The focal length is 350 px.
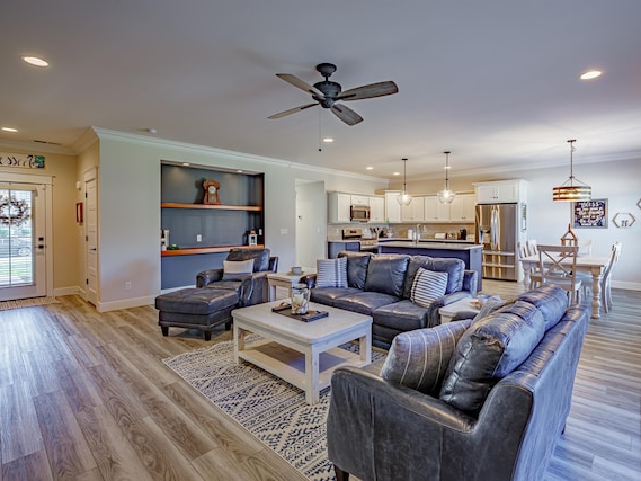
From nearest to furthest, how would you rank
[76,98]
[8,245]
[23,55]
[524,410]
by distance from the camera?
[524,410] < [23,55] < [76,98] < [8,245]

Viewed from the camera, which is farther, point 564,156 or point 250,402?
point 564,156

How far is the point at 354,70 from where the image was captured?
309 cm

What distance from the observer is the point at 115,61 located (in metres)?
3.03

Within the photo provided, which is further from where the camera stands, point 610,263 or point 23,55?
point 610,263

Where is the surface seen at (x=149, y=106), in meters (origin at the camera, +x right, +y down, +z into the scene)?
(-1.99, -1.56, 4.13)

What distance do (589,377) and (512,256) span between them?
506 cm

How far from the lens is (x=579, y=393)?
8.55 feet

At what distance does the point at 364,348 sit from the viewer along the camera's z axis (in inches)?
121

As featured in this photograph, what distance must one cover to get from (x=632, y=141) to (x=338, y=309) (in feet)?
18.9

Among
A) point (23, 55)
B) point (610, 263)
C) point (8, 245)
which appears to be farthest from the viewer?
point (8, 245)

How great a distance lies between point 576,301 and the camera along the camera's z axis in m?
4.77

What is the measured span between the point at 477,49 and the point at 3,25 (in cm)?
344

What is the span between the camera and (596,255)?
5.90m

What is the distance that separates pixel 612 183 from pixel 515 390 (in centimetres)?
763

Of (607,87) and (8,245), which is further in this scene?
(8,245)

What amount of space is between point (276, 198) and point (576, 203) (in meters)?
6.31

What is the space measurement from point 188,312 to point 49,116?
10.3 ft

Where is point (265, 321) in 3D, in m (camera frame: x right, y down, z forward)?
(-0.46, 0.69, 2.96)

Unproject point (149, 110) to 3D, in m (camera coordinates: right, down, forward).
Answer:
(-2.07, -1.57, 4.30)

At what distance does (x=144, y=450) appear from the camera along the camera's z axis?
2102 millimetres

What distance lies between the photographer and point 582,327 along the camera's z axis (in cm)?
187

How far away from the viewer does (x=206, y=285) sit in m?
4.85
